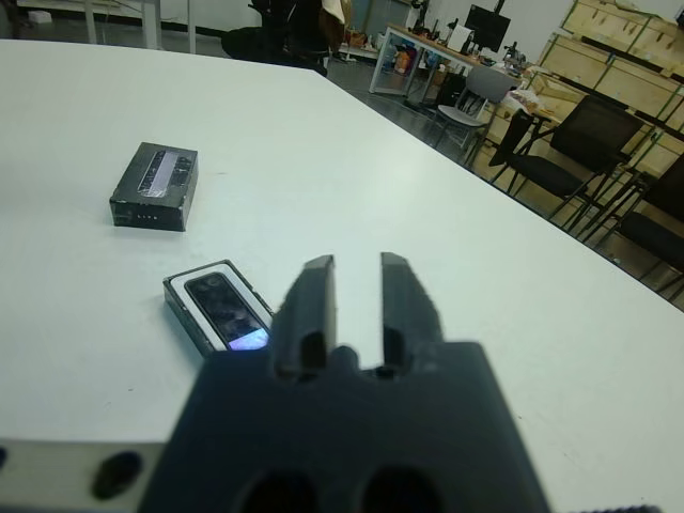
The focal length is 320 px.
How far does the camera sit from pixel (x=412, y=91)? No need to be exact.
418cm.
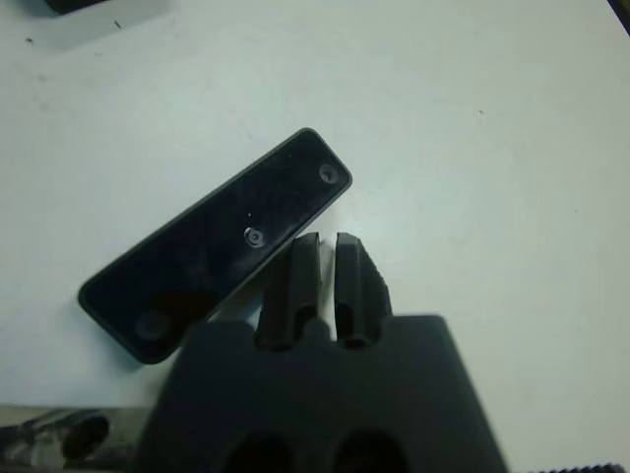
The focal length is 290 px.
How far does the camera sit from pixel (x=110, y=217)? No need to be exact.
9cm.
